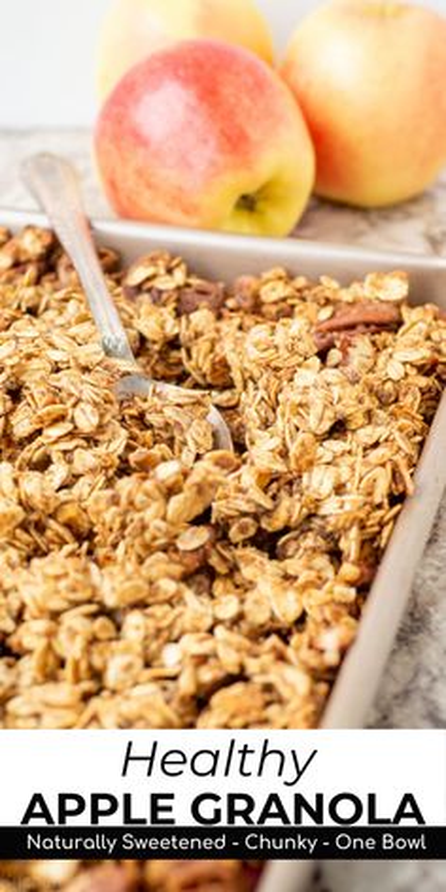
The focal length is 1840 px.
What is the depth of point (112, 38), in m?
0.726
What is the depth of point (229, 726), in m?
0.488
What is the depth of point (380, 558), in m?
0.531
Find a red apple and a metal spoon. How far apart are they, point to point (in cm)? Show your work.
Red apple: at (205, 142), depth: about 65.0 cm
Metal spoon: at (93, 282), depth: about 61.5 cm
Offset across the image: about 6.4 cm
Depth offset = 65.0 - 61.5 = 3.5 cm
Total distance = sqrt(offset across the image^2 + depth offset^2) = sqrt(6.4^2 + 3.5^2) = 7.3 cm
